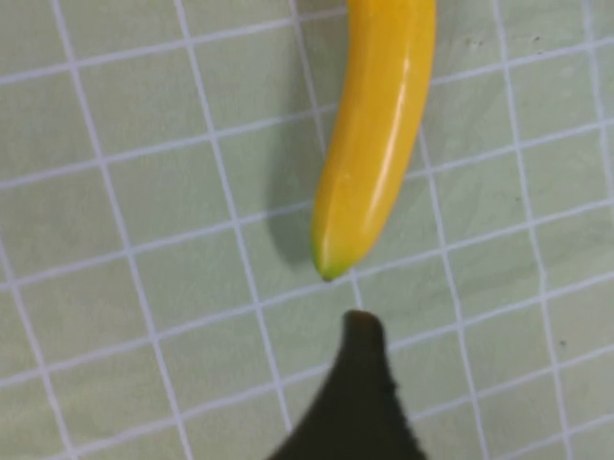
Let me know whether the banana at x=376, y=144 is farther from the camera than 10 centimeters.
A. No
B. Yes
B. Yes
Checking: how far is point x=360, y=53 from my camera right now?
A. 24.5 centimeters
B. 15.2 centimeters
A. 24.5 centimeters
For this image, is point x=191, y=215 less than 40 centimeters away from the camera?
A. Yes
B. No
A. Yes
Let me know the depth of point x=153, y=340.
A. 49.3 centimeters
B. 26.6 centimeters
B. 26.6 centimeters
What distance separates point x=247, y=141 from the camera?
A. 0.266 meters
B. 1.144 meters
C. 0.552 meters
A. 0.266 meters
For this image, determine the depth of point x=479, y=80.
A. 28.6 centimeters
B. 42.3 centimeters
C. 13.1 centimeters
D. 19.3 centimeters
A. 28.6 centimeters
